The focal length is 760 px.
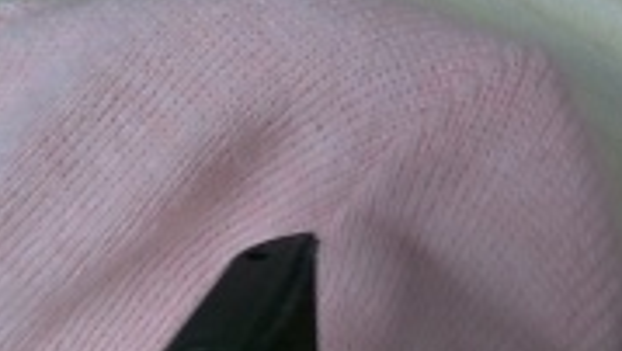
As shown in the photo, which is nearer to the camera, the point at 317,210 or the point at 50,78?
the point at 317,210

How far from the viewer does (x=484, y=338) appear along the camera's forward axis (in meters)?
0.095

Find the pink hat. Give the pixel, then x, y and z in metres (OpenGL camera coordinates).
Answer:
(130, 248), at (-0.029, -0.012, -0.128)

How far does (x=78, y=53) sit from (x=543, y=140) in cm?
8.5

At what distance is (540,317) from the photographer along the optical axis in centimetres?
9.4

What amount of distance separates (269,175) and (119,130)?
0.033 m

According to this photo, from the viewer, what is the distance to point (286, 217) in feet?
0.383

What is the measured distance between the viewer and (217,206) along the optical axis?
0.122 m

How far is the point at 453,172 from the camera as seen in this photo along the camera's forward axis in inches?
4.04

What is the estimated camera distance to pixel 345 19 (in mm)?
130

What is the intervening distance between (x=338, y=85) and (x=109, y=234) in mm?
47

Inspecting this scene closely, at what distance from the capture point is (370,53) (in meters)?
0.128

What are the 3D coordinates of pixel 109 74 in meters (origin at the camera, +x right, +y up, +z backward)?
(-0.034, 0.017, -0.139)

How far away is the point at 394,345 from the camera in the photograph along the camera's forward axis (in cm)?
10.3

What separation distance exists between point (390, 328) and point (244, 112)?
4.8 cm

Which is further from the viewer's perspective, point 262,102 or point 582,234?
point 262,102

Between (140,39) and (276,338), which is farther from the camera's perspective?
(140,39)

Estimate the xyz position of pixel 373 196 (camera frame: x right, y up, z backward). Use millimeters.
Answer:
(9, -3, -109)
